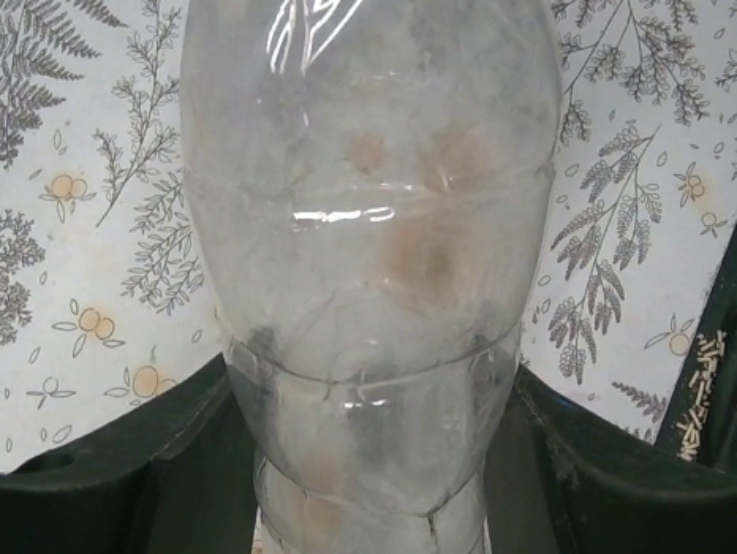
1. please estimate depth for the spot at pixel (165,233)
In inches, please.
10.5
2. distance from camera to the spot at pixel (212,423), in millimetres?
98
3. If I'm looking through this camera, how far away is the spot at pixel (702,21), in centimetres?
25.8
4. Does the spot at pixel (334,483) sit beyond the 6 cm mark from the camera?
yes
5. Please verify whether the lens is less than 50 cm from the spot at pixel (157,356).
yes
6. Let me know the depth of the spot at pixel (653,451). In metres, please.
0.081
